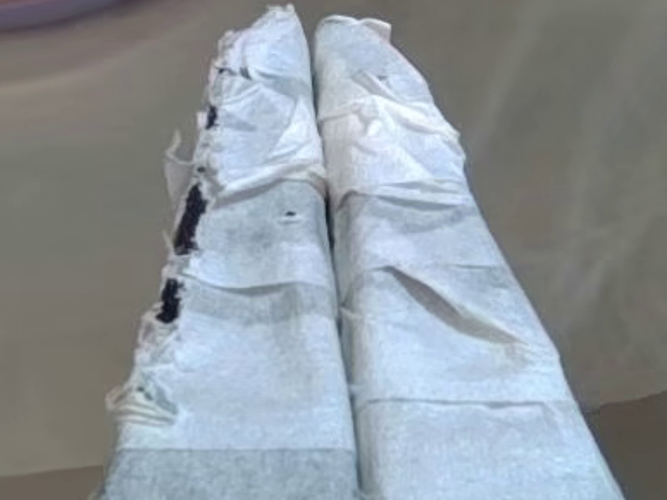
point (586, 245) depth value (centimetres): 46.8
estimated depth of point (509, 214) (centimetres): 45.0
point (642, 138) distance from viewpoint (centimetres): 45.0
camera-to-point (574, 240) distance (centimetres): 46.5
